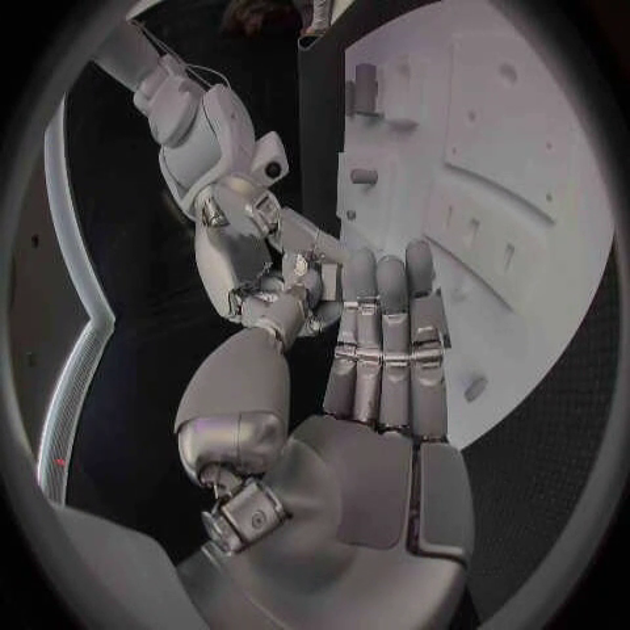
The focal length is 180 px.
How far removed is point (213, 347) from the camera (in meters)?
0.850

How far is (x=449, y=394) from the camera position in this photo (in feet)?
0.591

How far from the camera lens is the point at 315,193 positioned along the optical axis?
19.02 inches

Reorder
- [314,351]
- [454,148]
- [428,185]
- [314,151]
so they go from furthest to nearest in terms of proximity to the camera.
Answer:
[314,351], [314,151], [428,185], [454,148]

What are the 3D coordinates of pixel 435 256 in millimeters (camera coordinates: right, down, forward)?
(128, -51, 170)

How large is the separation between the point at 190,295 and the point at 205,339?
1.676ft

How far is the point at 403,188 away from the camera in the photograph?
182mm

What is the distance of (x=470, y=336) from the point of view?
14.3 cm

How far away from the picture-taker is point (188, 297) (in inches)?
46.29

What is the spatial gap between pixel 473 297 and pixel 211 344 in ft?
3.484

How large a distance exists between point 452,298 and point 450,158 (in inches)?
4.43

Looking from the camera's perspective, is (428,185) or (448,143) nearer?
(448,143)

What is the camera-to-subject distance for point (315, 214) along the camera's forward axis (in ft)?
1.718

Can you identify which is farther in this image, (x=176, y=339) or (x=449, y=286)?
(x=176, y=339)

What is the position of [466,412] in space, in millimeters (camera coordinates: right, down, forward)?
(174, 94, 155)

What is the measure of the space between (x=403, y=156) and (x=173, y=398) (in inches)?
41.79

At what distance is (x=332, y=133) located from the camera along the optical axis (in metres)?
0.308

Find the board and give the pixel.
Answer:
[525,172]
